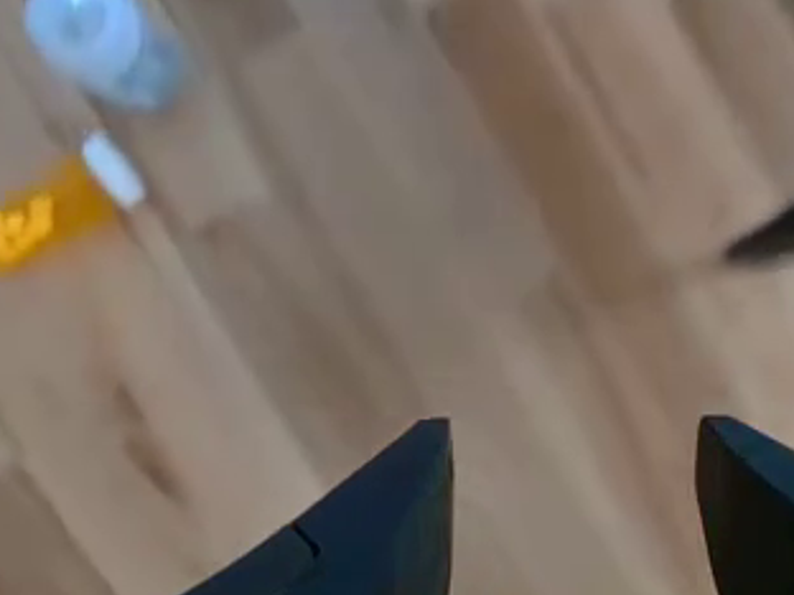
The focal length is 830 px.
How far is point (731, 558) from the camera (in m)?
0.093
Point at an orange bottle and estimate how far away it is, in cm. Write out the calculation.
Position in the image: (72, 204)
Endpoints: (34, 188), (70, 240)
Apparent size = √((70 − 34)² + (240 − 188)²) = 63 px
Real size ≈ 2.4 cm
Depth = focal length × real size ÷ apparent size = 830 × 2.4 ÷ 63 = 31.6 cm
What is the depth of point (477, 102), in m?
0.336
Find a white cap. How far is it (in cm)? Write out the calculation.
Position in the image: (118, 176)
Endpoints: (87, 138), (140, 203)
Apparent size = √((140 − 87)² + (203 − 138)²) = 84 px
Real size ≈ 2.9 cm
Depth = focal length × real size ÷ apparent size = 830 × 2.9 ÷ 84 = 28.7 cm
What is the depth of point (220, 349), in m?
0.324
